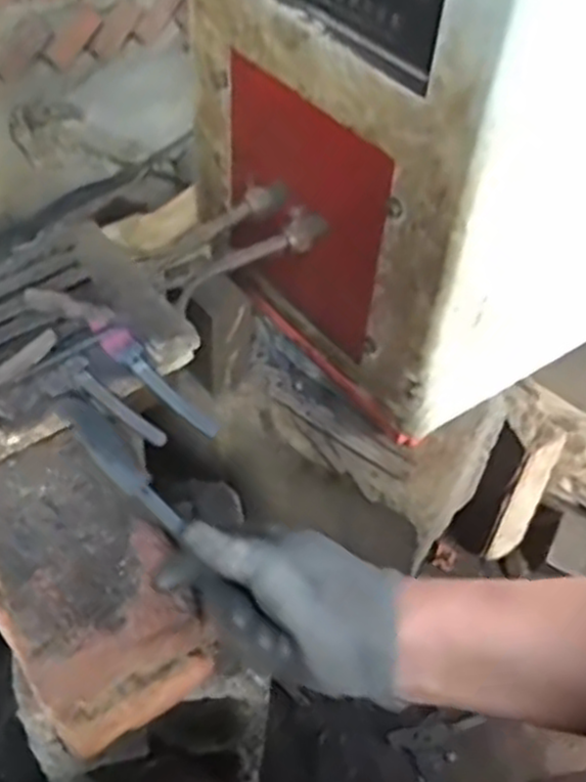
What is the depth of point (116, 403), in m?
0.523
